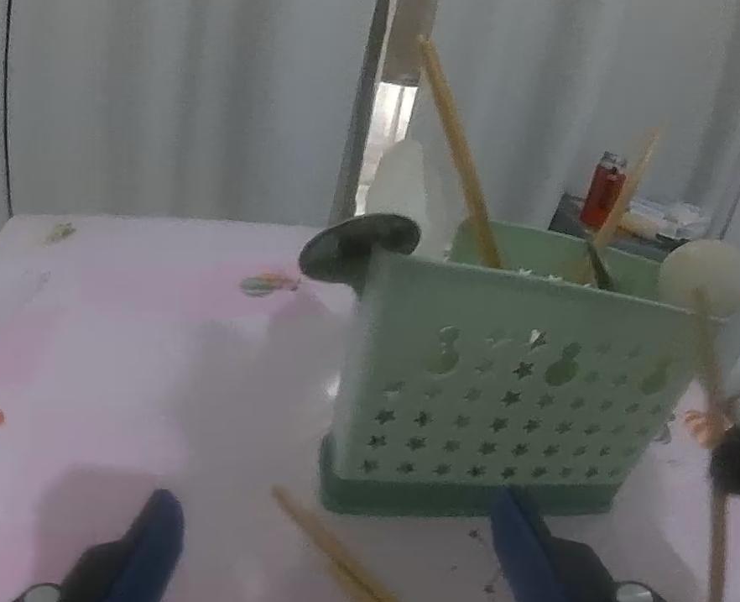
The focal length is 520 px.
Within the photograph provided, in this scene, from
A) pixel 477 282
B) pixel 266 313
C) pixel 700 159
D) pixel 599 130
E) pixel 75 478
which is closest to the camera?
pixel 477 282

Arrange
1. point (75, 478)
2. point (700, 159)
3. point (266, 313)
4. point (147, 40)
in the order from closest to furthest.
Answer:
point (75, 478)
point (266, 313)
point (147, 40)
point (700, 159)

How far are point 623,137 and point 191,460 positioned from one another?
147.3cm

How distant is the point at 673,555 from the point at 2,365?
0.478m

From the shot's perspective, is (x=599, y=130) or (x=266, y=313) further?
(x=599, y=130)

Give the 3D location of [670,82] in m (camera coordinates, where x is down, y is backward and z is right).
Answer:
(-0.701, -1.297, 0.925)

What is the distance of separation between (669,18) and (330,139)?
1.102m

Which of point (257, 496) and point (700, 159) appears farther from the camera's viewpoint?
point (700, 159)

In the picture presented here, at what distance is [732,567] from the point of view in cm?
26.6

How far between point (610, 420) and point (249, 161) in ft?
3.451

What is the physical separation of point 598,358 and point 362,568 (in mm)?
150

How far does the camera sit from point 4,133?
934mm

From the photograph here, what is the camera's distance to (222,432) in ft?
0.943

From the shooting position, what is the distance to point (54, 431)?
0.833 ft

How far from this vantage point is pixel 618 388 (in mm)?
229

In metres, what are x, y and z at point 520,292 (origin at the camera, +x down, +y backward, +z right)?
(-0.004, -0.195, 0.058)

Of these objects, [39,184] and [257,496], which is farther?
[39,184]

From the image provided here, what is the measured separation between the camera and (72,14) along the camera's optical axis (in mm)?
870

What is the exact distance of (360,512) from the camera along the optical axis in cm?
25.4

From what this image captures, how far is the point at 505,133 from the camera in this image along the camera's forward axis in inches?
49.09

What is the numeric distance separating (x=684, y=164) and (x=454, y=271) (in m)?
1.706

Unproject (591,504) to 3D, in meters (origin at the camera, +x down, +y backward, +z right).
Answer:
(0.119, -0.276, 0.137)

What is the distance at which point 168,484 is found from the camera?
0.246 metres
